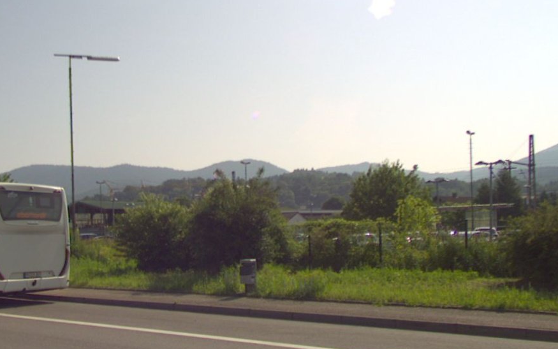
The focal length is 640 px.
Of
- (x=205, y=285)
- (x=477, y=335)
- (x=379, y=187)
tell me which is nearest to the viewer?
(x=477, y=335)

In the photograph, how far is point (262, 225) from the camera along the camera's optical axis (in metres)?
18.6

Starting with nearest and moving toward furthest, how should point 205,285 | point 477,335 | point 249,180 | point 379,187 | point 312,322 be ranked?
point 477,335
point 312,322
point 205,285
point 249,180
point 379,187

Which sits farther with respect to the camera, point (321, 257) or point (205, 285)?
point (321, 257)

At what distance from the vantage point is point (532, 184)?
78077 millimetres

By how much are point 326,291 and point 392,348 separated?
5.08 metres

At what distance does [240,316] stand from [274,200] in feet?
21.3

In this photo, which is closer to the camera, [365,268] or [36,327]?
[36,327]

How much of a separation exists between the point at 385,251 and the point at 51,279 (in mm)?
9771

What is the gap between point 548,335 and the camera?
10.2 meters

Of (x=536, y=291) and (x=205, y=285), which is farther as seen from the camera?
(x=205, y=285)

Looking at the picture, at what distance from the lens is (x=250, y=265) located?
1517 centimetres

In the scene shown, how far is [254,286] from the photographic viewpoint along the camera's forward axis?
1511 centimetres

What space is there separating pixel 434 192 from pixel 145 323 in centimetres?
3245

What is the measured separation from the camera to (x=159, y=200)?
21.2m

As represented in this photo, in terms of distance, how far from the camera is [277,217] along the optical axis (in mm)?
18631

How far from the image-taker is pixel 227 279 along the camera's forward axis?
16.1 m

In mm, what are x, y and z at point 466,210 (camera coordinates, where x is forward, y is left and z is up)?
(75489, -20289, -4121)

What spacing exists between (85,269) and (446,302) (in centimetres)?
1302

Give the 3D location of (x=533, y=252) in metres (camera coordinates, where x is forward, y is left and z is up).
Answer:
(14.30, -5.18, -1.61)

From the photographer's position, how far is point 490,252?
595 inches

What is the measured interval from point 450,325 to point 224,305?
4762 mm

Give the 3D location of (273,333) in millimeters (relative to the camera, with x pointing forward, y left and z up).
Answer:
(10618, 104, -2577)
